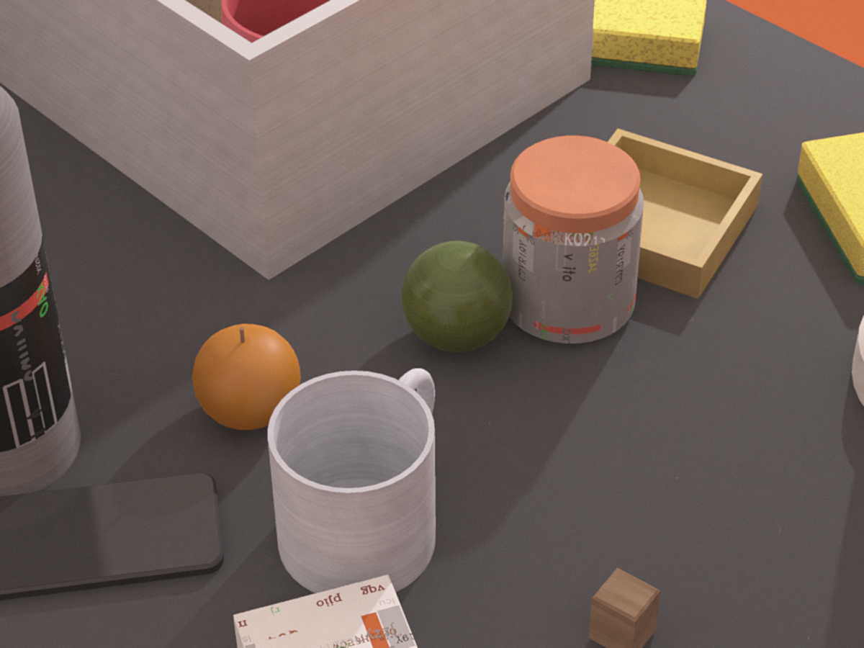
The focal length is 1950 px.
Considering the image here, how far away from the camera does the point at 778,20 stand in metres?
3.022

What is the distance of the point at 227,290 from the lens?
1.223 metres

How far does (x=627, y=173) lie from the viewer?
1.140m

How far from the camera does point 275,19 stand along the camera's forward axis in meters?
1.333

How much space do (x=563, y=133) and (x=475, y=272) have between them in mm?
229

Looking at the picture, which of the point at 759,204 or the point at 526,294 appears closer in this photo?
the point at 526,294

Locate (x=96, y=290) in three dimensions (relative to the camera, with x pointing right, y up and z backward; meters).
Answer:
(-0.211, 0.021, -1.224)

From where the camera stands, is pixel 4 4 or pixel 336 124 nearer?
pixel 336 124

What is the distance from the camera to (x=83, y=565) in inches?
41.47

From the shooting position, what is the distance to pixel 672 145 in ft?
4.211

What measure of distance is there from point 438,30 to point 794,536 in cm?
39.0

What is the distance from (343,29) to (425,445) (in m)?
0.286

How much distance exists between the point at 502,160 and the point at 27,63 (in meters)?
0.333

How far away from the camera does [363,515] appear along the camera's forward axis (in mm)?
997

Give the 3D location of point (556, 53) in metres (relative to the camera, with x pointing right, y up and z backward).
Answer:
(0.085, 0.185, -1.333)

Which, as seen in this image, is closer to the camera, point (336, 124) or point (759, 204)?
point (336, 124)

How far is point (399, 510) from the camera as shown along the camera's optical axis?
1007 mm
